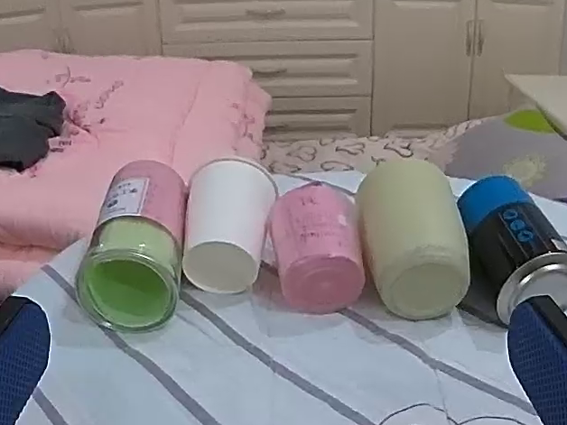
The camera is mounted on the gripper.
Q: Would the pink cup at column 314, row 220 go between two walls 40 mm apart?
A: No.
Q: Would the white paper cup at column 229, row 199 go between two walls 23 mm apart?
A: No.
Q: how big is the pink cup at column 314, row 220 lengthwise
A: About 89 mm.
